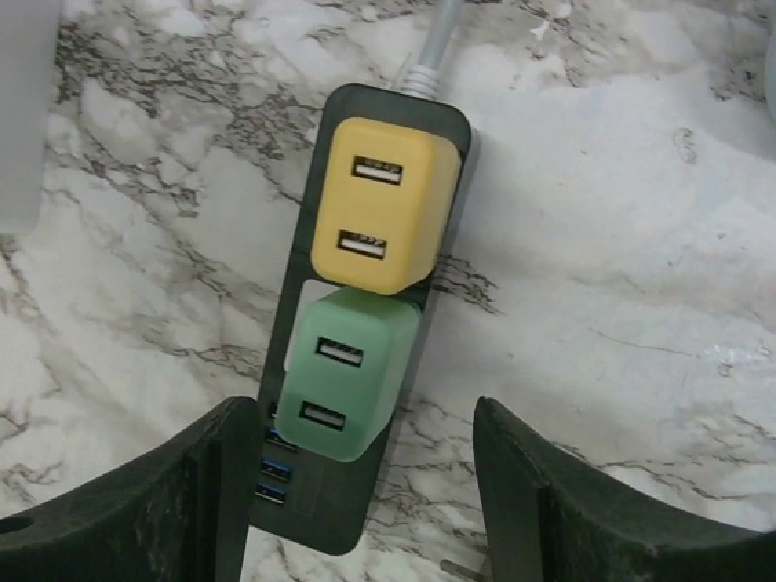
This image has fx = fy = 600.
**Question:** For alignment with the black power strip located at [310, 509], what lateral step should the arm take? [mm] Roughly is fine.
**Answer:** left 22

**Question:** distance from fingertips to the green plug located at [359, 324]? [mm] Roughly is fine.
**Answer:** 21

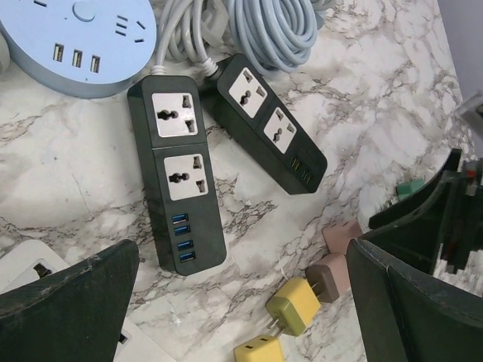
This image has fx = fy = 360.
**Question:** For alignment with the black power strip located at [164, 98], what lateral step should the arm take? [mm] Roughly is fine.
**Answer:** left 67

